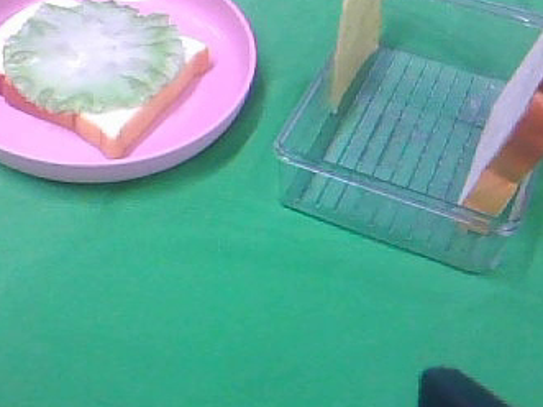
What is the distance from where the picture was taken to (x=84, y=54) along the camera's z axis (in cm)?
51.4

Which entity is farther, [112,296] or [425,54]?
[425,54]

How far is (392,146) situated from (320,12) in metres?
0.145

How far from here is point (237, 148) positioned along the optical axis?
50.5 cm

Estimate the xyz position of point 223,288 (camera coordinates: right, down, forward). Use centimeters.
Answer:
(-2.5, 4.5, 43.2)

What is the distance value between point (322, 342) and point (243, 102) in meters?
0.163

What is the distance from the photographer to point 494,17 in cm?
56.3

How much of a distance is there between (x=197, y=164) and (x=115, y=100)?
0.063m

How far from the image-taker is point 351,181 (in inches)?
17.36

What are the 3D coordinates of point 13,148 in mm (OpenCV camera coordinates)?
(-145, -31, 450)

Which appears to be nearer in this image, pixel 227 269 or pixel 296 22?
pixel 227 269

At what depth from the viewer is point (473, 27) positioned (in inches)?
22.78

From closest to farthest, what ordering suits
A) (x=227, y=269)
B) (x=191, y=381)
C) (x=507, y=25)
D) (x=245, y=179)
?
(x=191, y=381) < (x=227, y=269) < (x=245, y=179) < (x=507, y=25)

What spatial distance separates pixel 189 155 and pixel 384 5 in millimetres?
204

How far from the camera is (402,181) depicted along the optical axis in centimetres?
49.4

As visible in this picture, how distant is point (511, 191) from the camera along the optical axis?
0.445 meters

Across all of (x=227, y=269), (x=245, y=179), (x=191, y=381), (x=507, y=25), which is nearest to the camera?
(x=191, y=381)

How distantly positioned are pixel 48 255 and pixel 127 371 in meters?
0.086

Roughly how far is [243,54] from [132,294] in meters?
0.189

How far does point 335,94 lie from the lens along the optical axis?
52.9 cm

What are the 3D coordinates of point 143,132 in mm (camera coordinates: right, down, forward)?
(-79, -44, 499)

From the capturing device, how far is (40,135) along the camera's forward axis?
49.2 cm

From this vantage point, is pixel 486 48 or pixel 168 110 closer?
pixel 168 110
